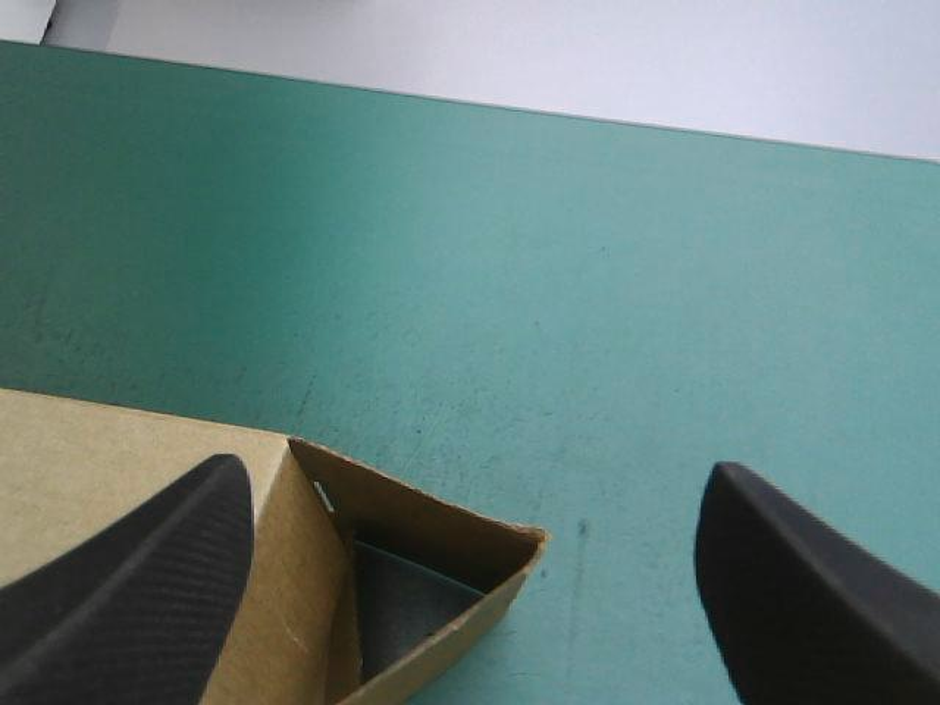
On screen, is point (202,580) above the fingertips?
No
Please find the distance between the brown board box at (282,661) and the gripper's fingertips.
About 0.23 m
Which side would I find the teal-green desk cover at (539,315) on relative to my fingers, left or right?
Right
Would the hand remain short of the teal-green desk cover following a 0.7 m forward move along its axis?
No
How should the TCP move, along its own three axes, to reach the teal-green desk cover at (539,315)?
Right 0.05 m; down 0.11 m; forward 0.40 m
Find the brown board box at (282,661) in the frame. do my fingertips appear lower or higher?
Higher
